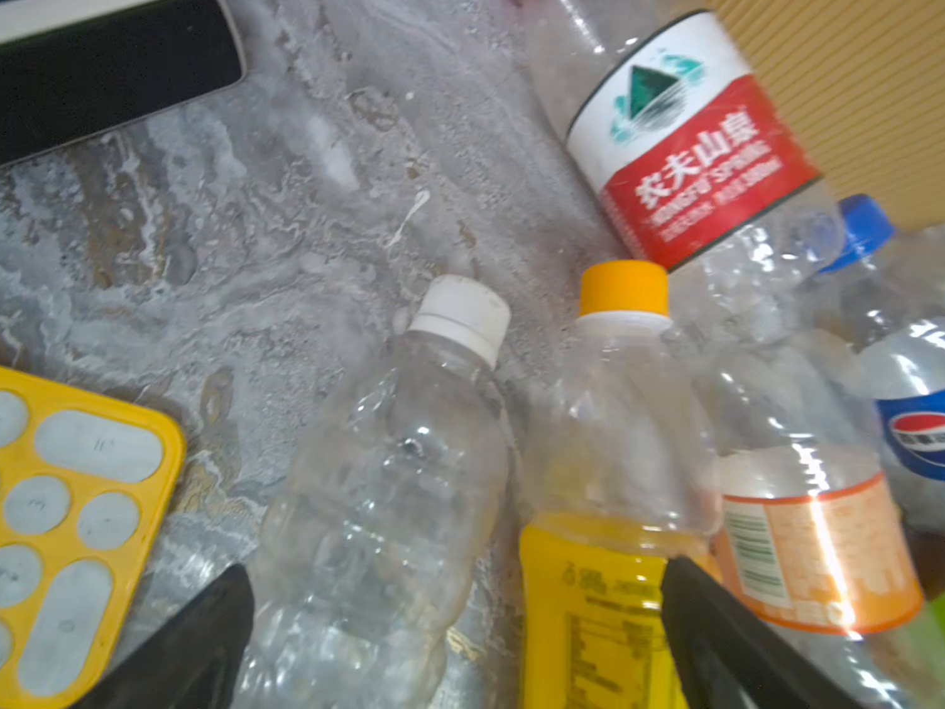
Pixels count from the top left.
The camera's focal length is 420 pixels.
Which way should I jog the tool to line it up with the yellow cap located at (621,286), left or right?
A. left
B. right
B.

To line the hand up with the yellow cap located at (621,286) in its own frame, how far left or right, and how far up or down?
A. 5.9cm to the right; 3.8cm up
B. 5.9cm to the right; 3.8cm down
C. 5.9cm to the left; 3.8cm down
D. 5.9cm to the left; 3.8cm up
A.

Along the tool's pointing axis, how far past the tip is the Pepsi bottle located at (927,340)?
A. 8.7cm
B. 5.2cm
A.

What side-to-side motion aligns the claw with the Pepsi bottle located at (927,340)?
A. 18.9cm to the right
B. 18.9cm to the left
A.

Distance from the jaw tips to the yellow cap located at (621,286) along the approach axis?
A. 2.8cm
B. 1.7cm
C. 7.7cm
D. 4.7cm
C.

